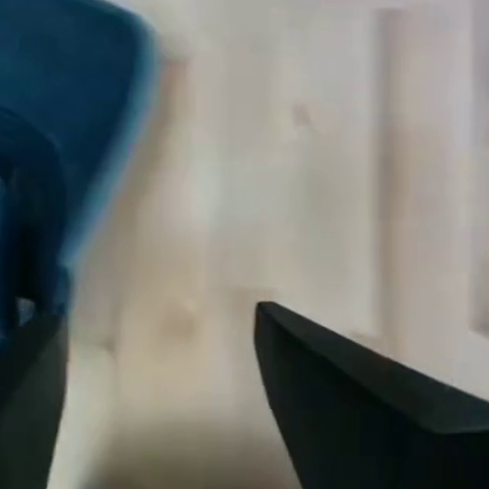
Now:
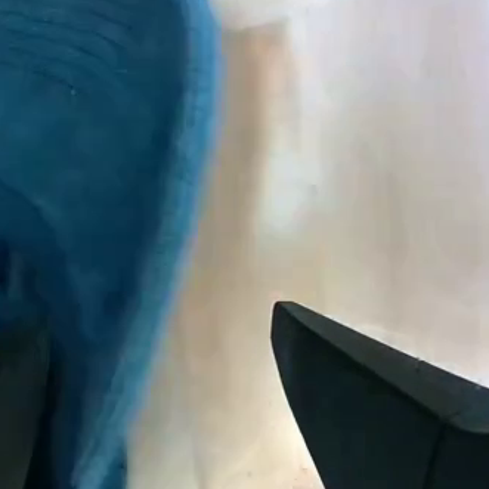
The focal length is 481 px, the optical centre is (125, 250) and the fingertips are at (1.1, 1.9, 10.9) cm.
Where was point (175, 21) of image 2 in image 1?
[131, 47]
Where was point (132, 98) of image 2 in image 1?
[105, 84]
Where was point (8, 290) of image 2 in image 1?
[9, 189]
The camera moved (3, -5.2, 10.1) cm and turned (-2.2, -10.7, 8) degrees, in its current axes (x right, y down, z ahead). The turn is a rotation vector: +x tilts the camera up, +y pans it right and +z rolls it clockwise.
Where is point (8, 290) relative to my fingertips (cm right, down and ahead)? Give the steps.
Match in image 1: (9, 189)
Lens distortion: small
With the camera's turn undone = (9, 189) rotated by (2.2, 10.7, -8) degrees = (92, 182)
Disparity in y = 182 − 290 = -108 px
Pixels from centre = 182 − 250 = -68 px
Depth = (focal length × move down − pixels from centre × move ahead) / disparity = (481 × (-5.2) − (-68) × 10.1) / (-108) = (-2501.2 − (-686.8)) / (-108) = -1814.4 / (-108) = 16.8 cm
Right of the camera = (x − centre x) × depth / focal length = (8 − 125) × 16.8 / 481 = -4.1 cm
Down from the camera = (y − centre y) × depth / focal length = (290 − 250) × 16.8 / 481 = 1.4 cm
From the fingertips = (right, down, depth) − fingertips = (-4.1, 1.4, 16.8) − (1.1, 1.9, 10.9) = (-5.2, -0.5, 5.9) cm
Between the fingers? no
